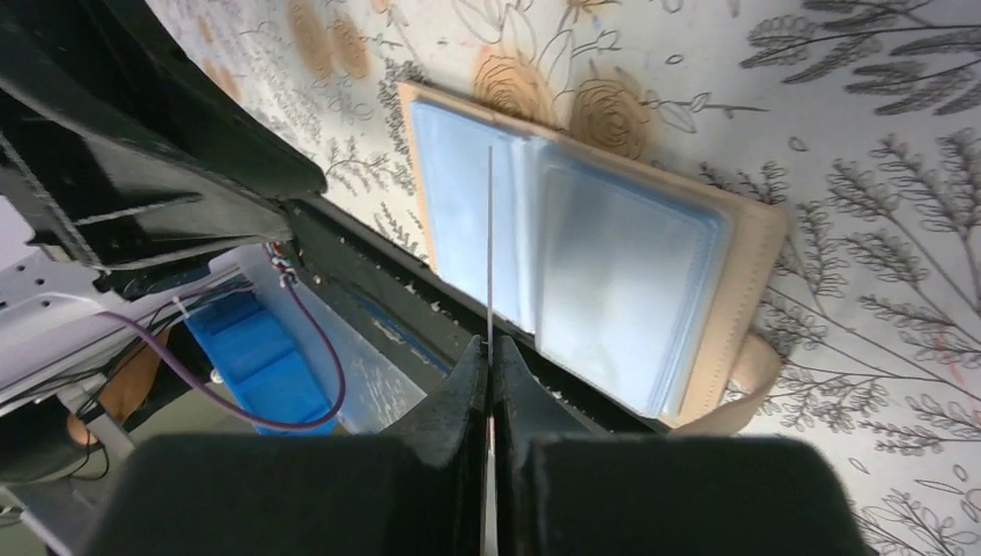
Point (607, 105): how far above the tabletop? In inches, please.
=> 0 inches
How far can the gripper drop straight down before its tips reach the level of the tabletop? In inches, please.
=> 2 inches
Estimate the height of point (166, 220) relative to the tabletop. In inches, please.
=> 4 inches
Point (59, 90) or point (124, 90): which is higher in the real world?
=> point (59, 90)
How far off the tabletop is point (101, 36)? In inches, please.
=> 3 inches
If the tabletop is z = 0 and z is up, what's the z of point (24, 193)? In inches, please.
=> 5 inches
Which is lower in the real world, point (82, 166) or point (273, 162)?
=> point (273, 162)
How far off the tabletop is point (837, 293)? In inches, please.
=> 0 inches
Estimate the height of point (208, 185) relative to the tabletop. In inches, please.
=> 3 inches
